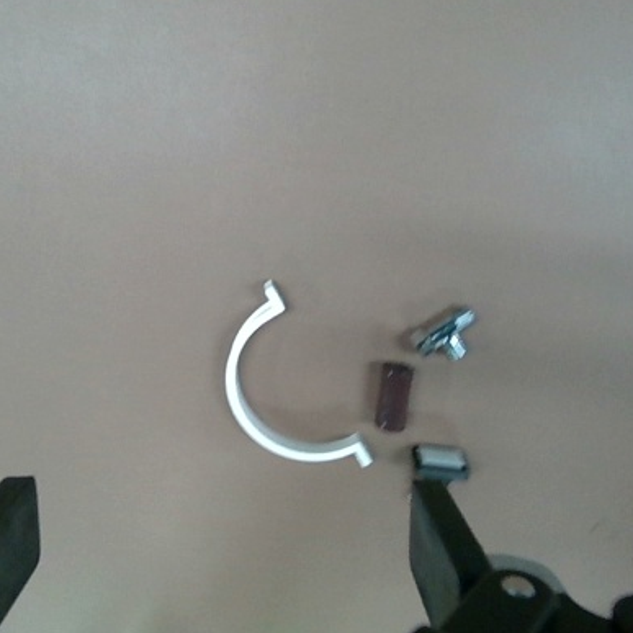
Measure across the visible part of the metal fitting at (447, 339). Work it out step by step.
Actual size ≈ 5.9 cm
Endpoints: (422, 354), (474, 323)
Apparent size = √((474 − 422)² + (354 − 323)²) = 61 px
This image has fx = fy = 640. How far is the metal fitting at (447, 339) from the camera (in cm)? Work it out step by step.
Depth = focal length × actual size ÷ apparent size = 640 × 5.9 ÷ 61 = 61.9 cm
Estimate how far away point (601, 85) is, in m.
0.546
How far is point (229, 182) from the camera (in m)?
0.580
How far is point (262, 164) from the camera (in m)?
0.575
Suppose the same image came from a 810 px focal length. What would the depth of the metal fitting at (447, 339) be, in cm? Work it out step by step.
Depth = focal length × actual size ÷ apparent size = 810 × 5.9 ÷ 61 = 78.3 cm
